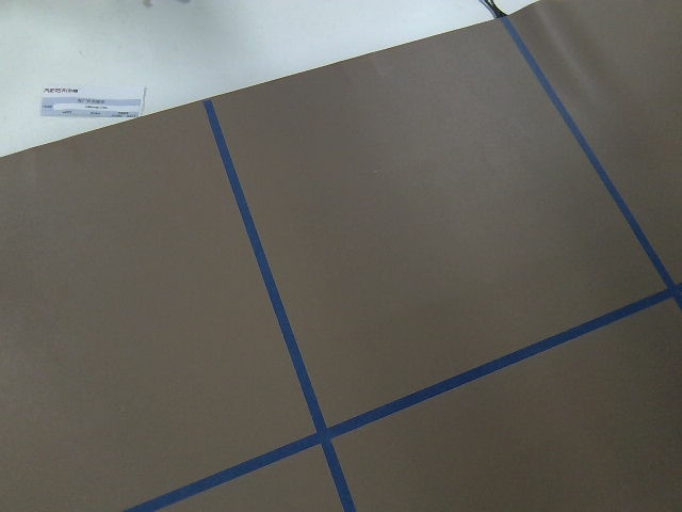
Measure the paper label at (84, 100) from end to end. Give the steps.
True size ≈ 14.0 cm
Edge pixels: (42, 100), (143, 102)
Size in the image = √((143 - 42)² + (102 - 100)²) = 101 px
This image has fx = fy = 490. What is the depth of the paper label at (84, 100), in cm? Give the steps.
Depth = focal length · true size / size in the image = 490 · 14.0 / 101 = 67.9 cm
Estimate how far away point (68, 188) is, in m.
0.542
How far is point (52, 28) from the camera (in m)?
0.733
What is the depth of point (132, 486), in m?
0.445
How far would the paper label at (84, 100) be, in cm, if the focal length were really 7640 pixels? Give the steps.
Depth = focal length · true size / size in the image = 7640 · 14.0 / 101 = 1059.0 cm
